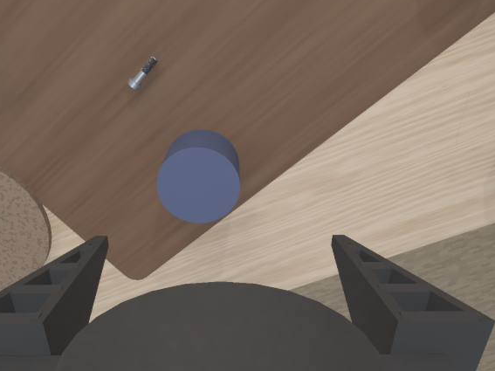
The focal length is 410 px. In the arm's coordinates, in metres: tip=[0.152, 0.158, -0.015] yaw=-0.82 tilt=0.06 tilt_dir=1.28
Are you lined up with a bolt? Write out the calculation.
Bolt: at (142, 73)
Where the gripper would land: (223, 174)
Offset right in the picture: about -0.038 m
Offset up in the picture: about 0.041 m
Picture right, in the arm's axes = (cos(yaw), sin(yaw)) = (cos(-0.82), sin(-0.82)) = (0.682, -0.731)
Picture up, in the arm's axes = (-sin(yaw), cos(yaw)) = (0.731, 0.682)
Move = offset right * picture right + offset up * picture up = -0.038 * (0.682, -0.731) + 0.041 * (0.731, 0.682) = (0.004, 0.056) m
Target = tip + move = (0.152, 0.158) + (0.004, 0.056) = (0.156, 0.214) m
Length of the move = sqrt(0.004^2 + 0.056^2) = 0.056 m
Lined up (within 0.02 m)? 0.056 >= 0.02, so no
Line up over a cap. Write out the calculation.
Cap: at (199, 176)
Where the gripper would land: (223, 174)
Offset right in the picture: about -0.011 m
Offset up in the picture: about -0.001 m
Picture right, in the arm's axes = (cos(yaw), sin(yaw)) = (cos(-0.82), sin(-0.82)) = (0.682, -0.731)
Picture up, in the arm's axes = (-sin(yaw), cos(yaw)) = (0.731, 0.682)
Move = offset right * picture right + offset up * picture up = -0.011 * (0.682, -0.731) + (-0.001) * (0.731, 0.682) = (-0.008, 0.007) m
Target = tip + move = (0.152, 0.158) + (-0.008, 0.007) = (0.144, 0.165) m
Length of the move = sqrt((-0.008)^2 + 0.007^2) = 0.011 m
Already lined up (within 0.02 m)? 0.011 < 0.02, so yes
